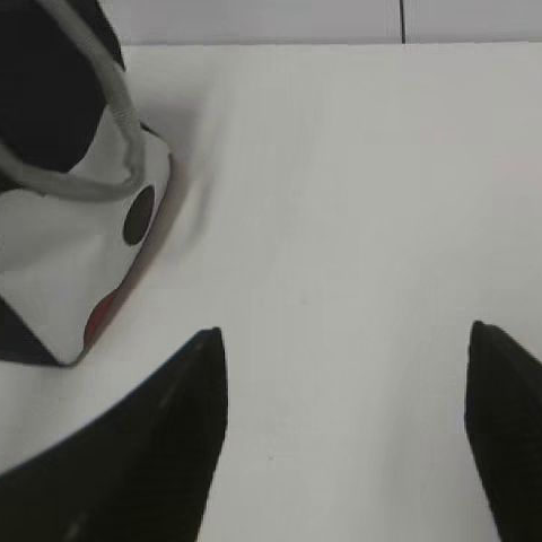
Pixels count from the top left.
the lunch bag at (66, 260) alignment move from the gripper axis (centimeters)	left 18.1 / down 8.6
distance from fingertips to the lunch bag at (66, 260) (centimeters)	31.3
